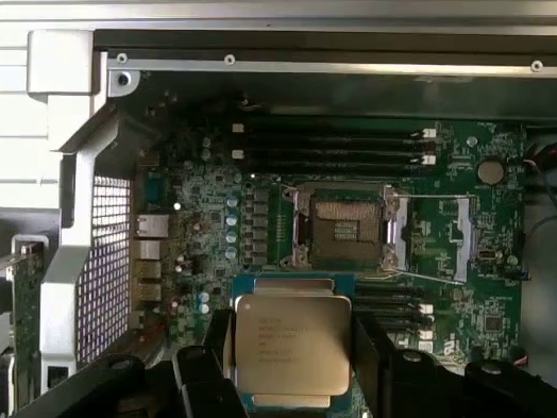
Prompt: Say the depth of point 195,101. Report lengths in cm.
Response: Its depth is about 30.8 cm.

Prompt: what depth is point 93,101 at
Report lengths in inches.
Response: Somewhere near 7.5 in.

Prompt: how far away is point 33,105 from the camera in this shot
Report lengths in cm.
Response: The camera is 35.8 cm from point 33,105.

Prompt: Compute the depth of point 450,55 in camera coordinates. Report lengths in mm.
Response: That's 194 mm.

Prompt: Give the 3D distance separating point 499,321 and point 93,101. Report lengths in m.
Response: 0.339 m or so.

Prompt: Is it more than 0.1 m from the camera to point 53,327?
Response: yes

